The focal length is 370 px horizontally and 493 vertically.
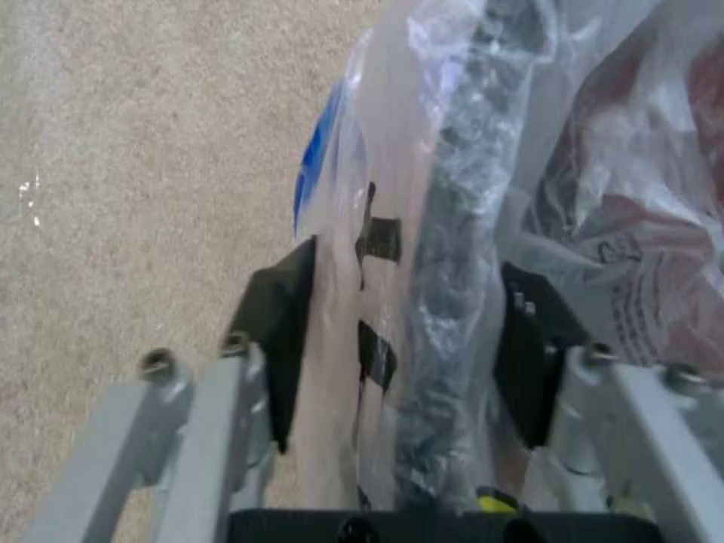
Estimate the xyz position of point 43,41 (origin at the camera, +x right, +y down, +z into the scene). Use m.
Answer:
(-0.250, -0.134, 0.288)

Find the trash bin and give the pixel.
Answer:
[452, 250]

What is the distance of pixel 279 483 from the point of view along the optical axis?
0.31m

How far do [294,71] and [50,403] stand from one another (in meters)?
0.28

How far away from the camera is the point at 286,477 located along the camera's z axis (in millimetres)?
310

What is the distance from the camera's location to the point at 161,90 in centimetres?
29.2

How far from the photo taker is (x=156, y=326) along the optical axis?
0.30 metres

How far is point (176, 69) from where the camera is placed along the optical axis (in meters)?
0.29

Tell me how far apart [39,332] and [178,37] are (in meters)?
0.21

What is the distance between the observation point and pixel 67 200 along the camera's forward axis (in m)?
0.29

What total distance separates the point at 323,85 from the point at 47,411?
0.973ft

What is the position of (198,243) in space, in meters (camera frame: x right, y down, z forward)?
(-0.131, -0.015, 0.297)

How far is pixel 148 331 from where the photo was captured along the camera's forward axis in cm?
29.5

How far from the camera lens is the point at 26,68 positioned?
288 mm

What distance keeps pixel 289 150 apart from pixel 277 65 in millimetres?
51
